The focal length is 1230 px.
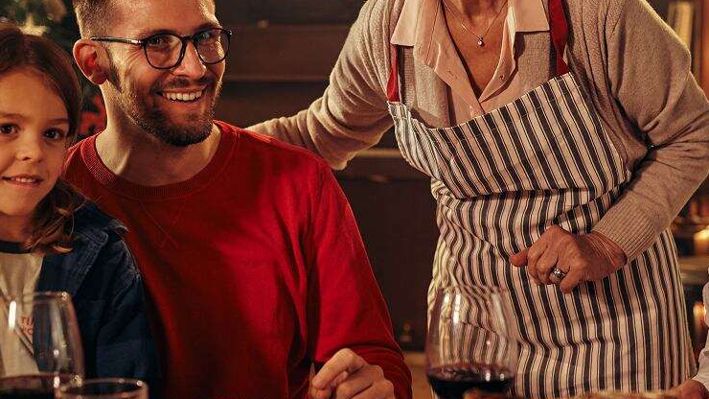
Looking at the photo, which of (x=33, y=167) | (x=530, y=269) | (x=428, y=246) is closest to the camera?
(x=33, y=167)

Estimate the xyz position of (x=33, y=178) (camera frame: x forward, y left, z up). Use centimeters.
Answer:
(188, 48, 3)

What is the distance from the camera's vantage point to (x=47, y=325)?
131 cm

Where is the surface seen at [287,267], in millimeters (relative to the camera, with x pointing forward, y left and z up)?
(2166, 116, -118)

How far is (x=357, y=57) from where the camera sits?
2.51 m

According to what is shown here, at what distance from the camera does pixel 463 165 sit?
2408 millimetres

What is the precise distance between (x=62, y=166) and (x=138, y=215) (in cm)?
17

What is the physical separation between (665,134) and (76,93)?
43.6 inches

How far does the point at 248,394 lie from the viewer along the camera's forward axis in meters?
2.11

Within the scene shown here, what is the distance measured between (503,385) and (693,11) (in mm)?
4747

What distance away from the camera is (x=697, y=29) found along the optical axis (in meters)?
5.68

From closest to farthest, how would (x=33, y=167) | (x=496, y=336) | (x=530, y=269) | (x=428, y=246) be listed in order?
(x=496, y=336) → (x=33, y=167) → (x=530, y=269) → (x=428, y=246)

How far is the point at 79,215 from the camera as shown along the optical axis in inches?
76.9

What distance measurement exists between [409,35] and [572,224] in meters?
0.49

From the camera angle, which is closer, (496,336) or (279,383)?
(496,336)

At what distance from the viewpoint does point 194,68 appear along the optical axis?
6.79 feet

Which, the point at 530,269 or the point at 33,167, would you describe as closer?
the point at 33,167

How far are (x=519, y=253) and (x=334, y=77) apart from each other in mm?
563

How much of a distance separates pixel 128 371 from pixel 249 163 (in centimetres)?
49

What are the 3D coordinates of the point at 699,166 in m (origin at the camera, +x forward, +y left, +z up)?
(2.34, -0.66, 0.06)

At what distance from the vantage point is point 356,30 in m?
2.51

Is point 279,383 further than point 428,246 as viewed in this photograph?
No

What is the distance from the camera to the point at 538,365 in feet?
8.17
